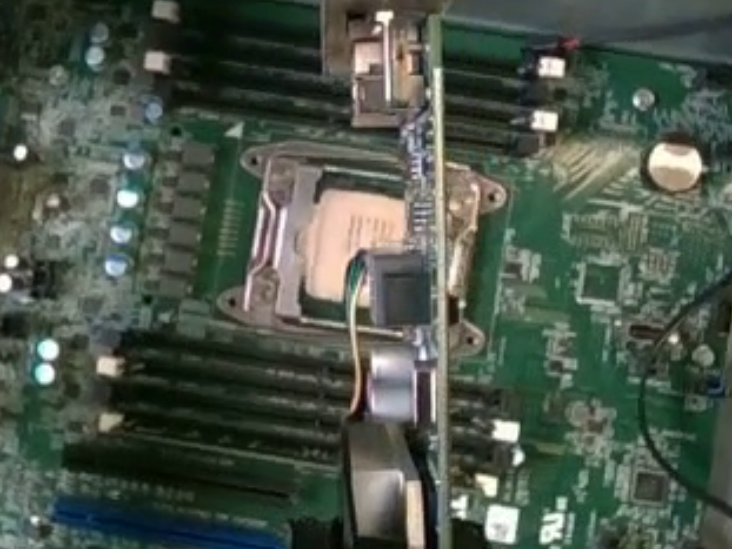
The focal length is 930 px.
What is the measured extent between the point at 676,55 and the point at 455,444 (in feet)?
0.557

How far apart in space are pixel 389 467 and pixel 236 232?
23.6cm

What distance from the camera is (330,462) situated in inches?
14.07

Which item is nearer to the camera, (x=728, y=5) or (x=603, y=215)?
(x=728, y=5)

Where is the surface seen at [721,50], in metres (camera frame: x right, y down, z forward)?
(0.128, -0.081, 0.335)

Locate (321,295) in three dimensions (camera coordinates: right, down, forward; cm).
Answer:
(-1.7, 0.8, 35.2)

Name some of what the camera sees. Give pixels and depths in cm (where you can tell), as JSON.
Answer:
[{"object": "motherboard", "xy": [594, 260], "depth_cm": 36.2}, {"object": "gpu", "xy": [420, 194]}]

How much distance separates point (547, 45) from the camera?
1.144 ft

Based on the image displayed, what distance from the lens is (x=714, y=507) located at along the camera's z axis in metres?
0.351

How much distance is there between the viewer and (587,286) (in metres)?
0.362

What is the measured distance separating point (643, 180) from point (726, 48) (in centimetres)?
5.8

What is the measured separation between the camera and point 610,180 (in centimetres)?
36.2

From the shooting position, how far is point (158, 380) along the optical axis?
353mm

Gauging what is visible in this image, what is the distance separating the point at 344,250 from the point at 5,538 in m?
0.172

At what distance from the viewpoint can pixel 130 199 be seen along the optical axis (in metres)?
0.349

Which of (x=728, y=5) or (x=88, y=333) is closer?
(x=728, y=5)

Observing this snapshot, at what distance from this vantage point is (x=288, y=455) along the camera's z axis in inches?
14.07
